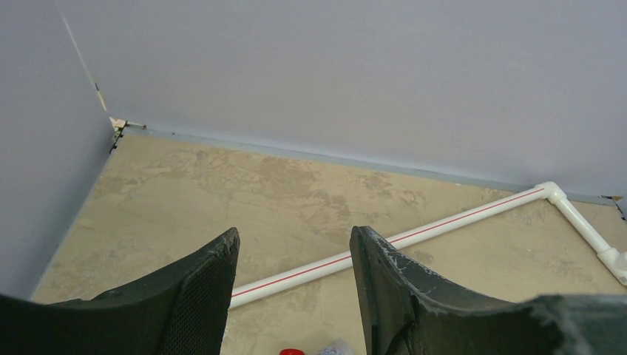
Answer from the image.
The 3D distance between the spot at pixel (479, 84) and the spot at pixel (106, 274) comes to 63.7 cm.
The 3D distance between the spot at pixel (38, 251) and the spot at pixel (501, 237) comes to 78.9 cm.
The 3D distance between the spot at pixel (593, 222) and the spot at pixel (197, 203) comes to 83.6 cm.
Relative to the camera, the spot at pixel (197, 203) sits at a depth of 54.5 cm.
